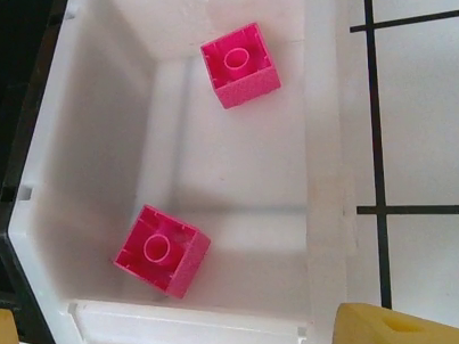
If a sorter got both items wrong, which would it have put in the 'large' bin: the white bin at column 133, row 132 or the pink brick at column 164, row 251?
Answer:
the pink brick
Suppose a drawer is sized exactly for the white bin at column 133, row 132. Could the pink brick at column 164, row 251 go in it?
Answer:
yes
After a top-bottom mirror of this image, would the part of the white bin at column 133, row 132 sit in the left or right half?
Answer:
left
